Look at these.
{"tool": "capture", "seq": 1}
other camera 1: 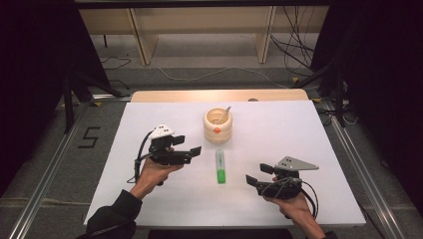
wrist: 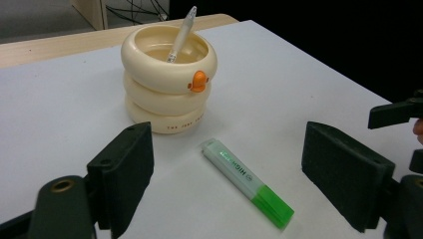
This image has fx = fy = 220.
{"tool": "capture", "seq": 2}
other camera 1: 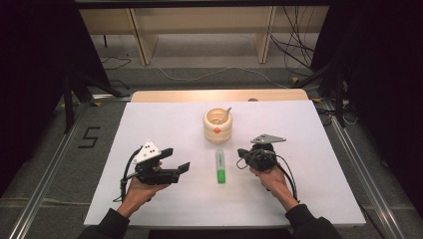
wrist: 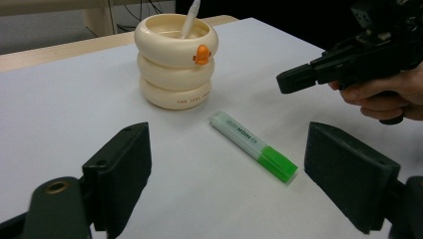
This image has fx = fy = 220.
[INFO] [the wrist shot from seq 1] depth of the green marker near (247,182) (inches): 9.2
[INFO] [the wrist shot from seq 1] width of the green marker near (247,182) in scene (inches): 0.9
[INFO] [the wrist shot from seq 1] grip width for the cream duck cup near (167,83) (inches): 3.8
